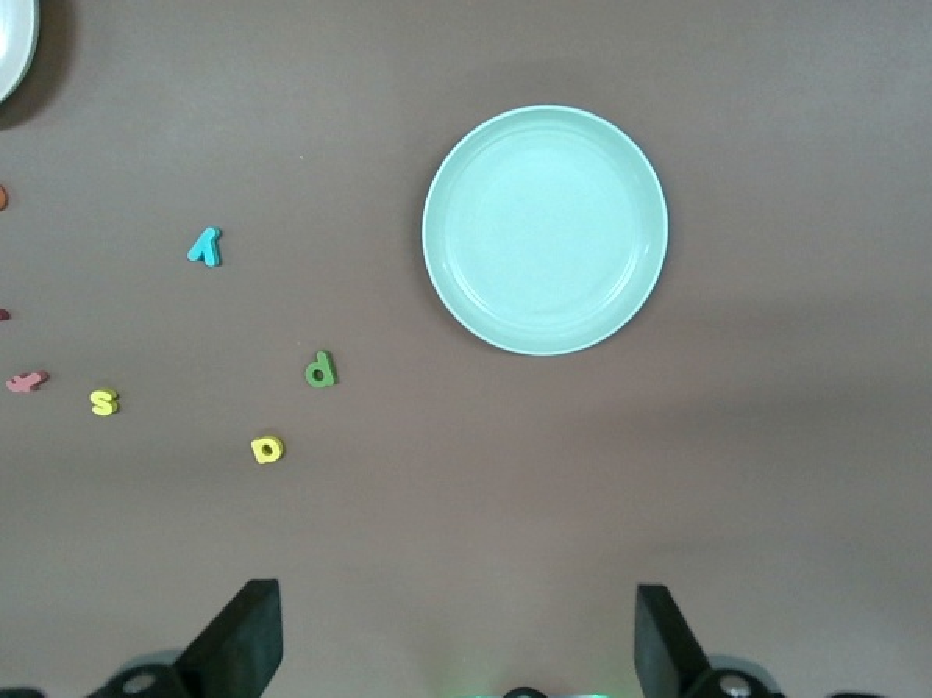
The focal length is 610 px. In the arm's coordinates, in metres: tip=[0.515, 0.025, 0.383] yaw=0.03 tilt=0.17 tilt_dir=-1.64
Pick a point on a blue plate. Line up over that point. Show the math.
Blue plate: at (547, 219)
Going straight down, the gripper lands at: (493, 326)
Gap right in the image ≈ 0.046 m
Gap up in the image ≈ 0.088 m
Image right, in the arm's axes = (cos(yaw), sin(yaw)) = (cos(0.03), sin(0.03)) = (1.000, 0.030)
Image up, in the arm's axes = (-sin(yaw), cos(yaw)) = (-0.030, 1.000)
Move = gap right · image right + gap up · image up = 0.046 · (1.000, 0.030) + 0.088 · (-0.030, 1.000) = (0.043, 0.089) m
New position = tip + move = (0.515, 0.025) + (0.043, 0.089) = (0.558, 0.114) m
Length of the move = √(0.043² + 0.089²) = 0.099 m
Lined up to begin with (within 0.02 m)? 0.099 ≥ 0.02, so no
